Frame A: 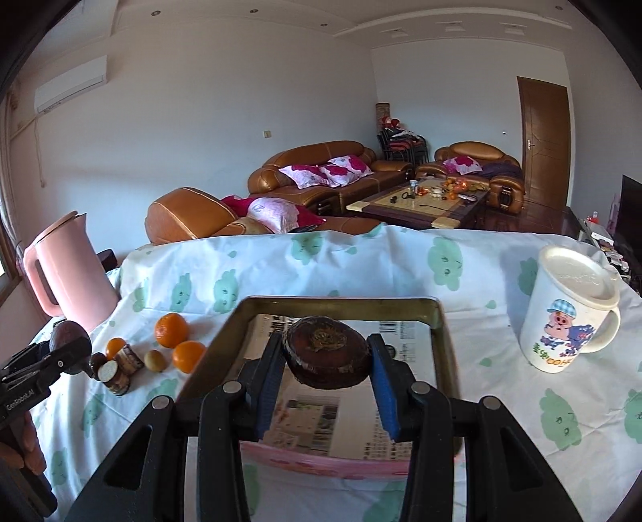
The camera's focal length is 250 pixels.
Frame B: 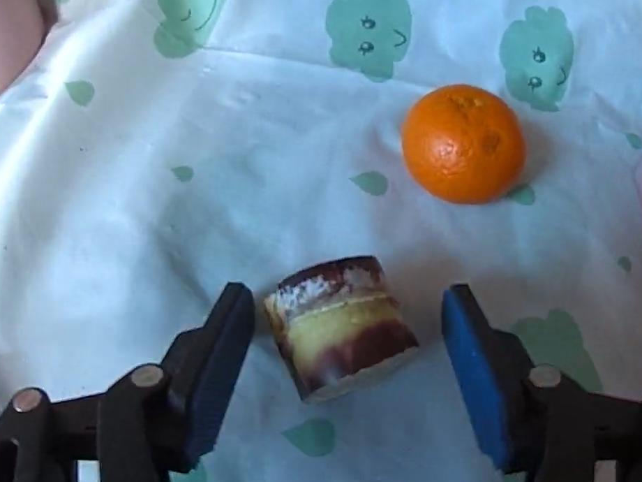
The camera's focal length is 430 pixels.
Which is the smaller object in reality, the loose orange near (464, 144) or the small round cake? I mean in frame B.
the small round cake
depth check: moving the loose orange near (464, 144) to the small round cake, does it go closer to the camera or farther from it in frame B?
closer
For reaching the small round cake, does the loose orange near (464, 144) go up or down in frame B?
down
